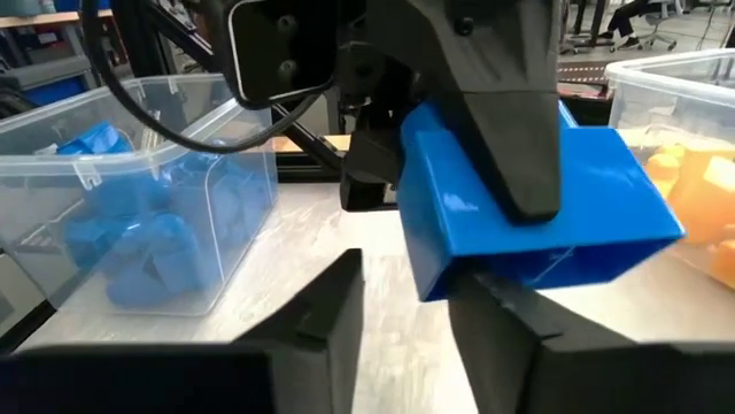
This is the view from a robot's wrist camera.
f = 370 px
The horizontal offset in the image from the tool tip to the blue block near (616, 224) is 5.0 cm right.
